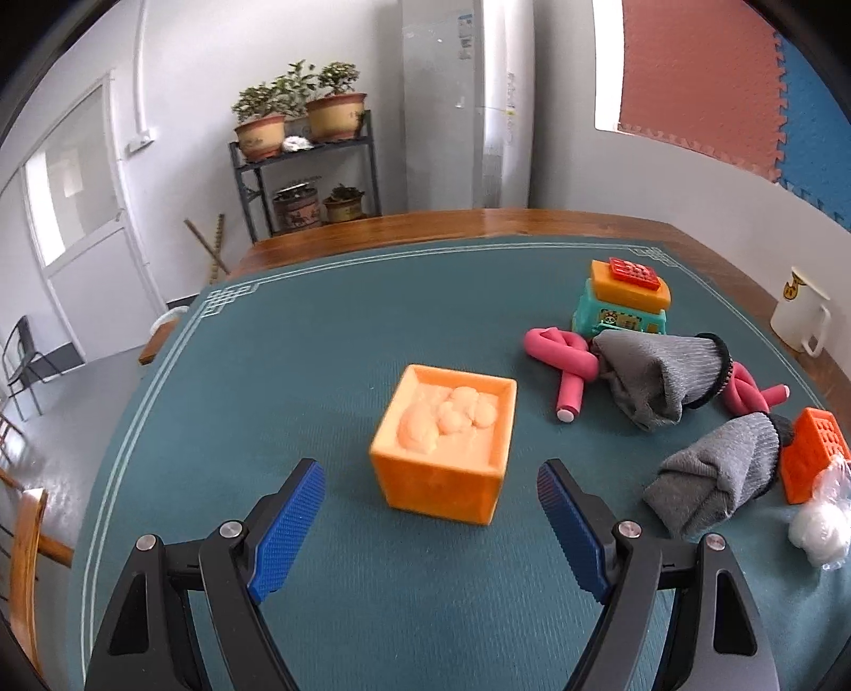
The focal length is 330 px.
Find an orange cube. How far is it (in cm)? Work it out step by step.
Position in the image: (439, 452)
Opposite edges: (376, 433), (508, 453)
Size in the image = √((508 − 376)² + (453 − 433)²) = 134 px
Physical size ≈ 5.1 cm
Distance = focal length × physical size / size in the image = 330 × 5.1 / 134 = 12.6 cm
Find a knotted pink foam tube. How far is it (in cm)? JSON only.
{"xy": [562, 351], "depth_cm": 19.6}
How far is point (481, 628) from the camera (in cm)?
10.7
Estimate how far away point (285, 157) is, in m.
0.97
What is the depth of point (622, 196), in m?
0.76
